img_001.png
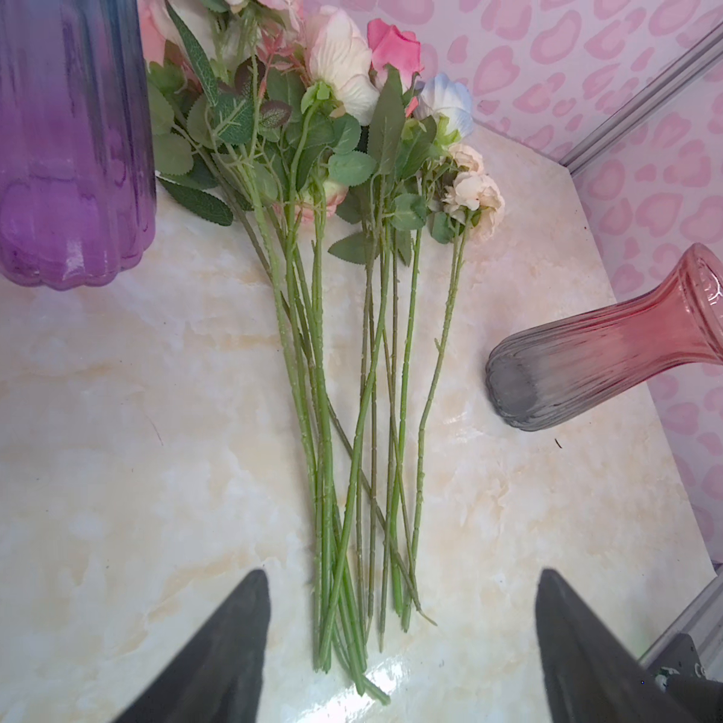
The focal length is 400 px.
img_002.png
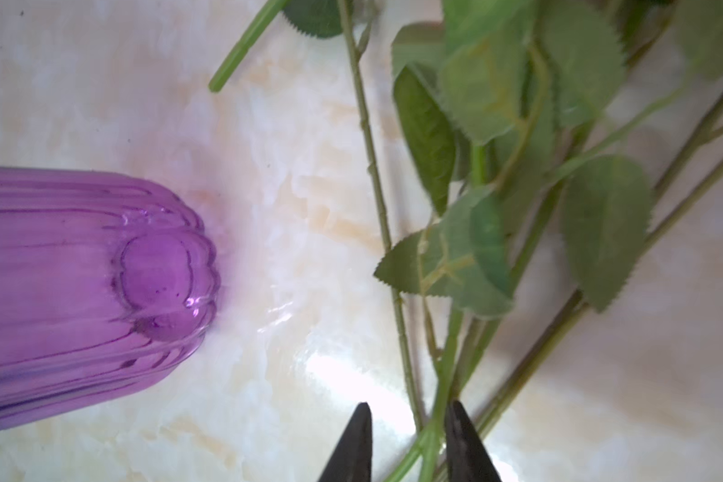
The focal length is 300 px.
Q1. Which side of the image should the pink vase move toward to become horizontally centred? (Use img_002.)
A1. right

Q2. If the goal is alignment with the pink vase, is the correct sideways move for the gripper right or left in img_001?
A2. right

